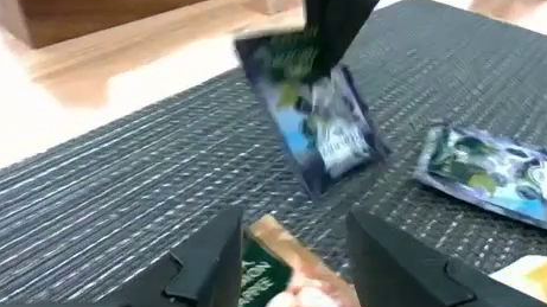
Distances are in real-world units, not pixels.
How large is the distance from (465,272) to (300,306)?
70 mm

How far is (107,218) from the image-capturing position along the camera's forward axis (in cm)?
16.4

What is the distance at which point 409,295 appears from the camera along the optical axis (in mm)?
70

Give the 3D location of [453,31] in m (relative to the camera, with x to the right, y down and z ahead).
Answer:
(0.161, -0.109, 0.346)

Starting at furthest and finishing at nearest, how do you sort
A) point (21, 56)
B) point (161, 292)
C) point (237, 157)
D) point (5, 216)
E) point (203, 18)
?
point (203, 18) → point (21, 56) → point (237, 157) → point (5, 216) → point (161, 292)

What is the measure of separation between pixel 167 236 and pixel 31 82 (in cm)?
16.1

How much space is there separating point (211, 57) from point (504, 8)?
32.7cm

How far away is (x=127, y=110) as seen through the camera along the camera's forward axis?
227 millimetres

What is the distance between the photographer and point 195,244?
0.258ft

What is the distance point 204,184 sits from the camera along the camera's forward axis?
0.185m

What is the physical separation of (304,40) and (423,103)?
0.100 meters

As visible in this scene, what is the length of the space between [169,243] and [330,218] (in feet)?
0.229

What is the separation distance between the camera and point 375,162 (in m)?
0.199

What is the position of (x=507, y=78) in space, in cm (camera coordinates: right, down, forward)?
(17.2, -5.5, 28.4)

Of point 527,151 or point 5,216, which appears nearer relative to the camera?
point 5,216

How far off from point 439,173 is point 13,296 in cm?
18.8

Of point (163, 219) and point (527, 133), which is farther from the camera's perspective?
point (527, 133)

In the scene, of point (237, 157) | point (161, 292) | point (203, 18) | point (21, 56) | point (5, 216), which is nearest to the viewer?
point (161, 292)

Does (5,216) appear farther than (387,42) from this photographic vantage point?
No

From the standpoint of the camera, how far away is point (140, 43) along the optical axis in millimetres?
296

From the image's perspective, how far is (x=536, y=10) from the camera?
0.416 meters

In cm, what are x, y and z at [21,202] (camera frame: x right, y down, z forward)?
(-11.2, 2.2, 16.7)

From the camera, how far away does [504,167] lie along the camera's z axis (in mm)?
198
